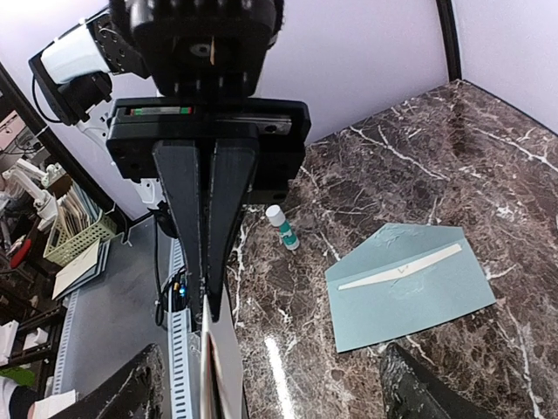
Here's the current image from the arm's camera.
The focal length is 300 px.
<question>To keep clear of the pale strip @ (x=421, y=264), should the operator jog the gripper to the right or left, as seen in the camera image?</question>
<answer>Left</answer>
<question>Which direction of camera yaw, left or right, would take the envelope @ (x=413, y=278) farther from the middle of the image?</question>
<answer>Left</answer>
